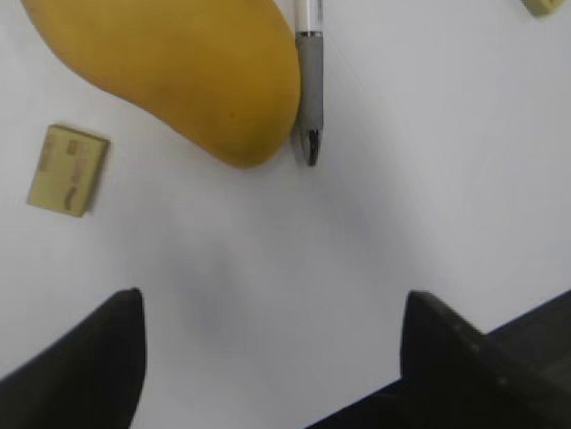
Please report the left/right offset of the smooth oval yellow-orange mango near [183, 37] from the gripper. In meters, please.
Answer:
left 0.026
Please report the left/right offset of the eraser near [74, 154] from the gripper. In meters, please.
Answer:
left 0.074
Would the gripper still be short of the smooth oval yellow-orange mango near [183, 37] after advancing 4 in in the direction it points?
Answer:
No.
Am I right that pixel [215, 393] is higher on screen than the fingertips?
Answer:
No.
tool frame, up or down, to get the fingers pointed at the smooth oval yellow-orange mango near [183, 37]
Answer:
up
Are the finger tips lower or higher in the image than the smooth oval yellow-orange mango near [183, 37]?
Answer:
Lower.
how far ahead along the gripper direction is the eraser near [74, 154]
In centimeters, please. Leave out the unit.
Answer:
8.6
